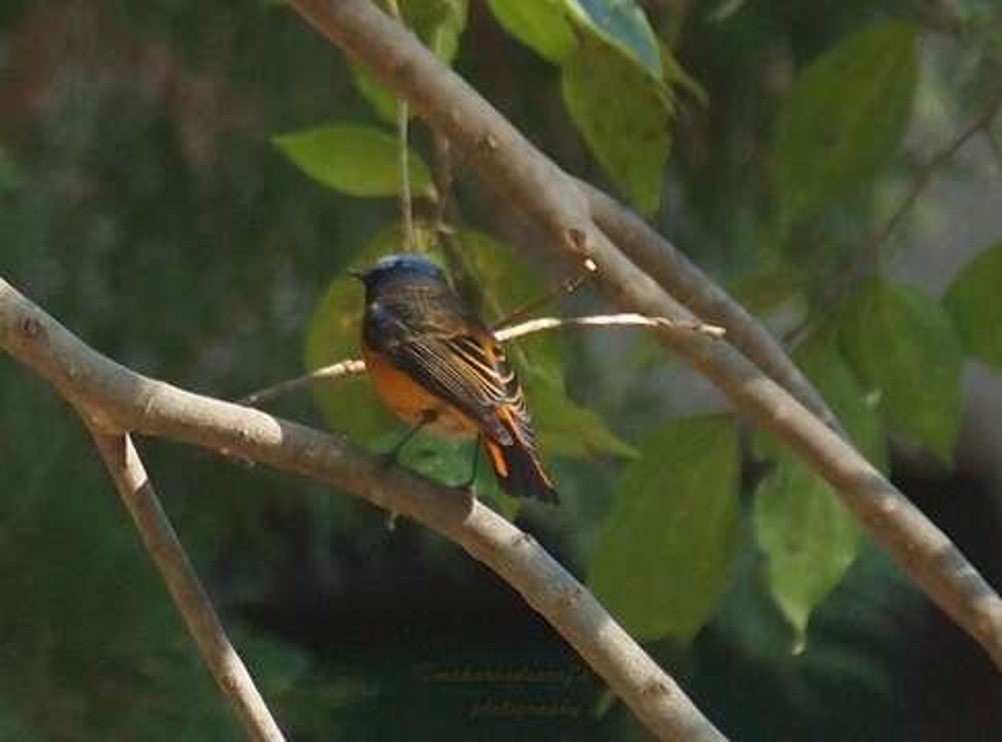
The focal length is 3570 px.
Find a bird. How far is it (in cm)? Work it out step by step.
Position in the image: (446, 372)
Edges: (372, 266), (551, 503)
Size in pixels = √((551 − 372)² + (503 − 266)²) = 297 px
True size ≈ 12.5 cm
Distance from the camera = focal length × true size ÷ size in pixels = 3570 × 12.5 ÷ 297 = 150.3 cm
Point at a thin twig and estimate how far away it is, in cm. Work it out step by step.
Position in the image: (502, 334)
Edges: (238, 400), (716, 326)
Size in pixels = √((716 − 238)² + (400 − 326)²) = 484 px
True size ≈ 18.5 cm
Distance from the camera = focal length × true size ÷ size in pixels = 3570 × 18.5 ÷ 484 = 136.5 cm
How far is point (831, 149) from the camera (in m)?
1.58
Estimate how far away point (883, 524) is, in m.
1.41
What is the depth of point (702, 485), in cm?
152.0
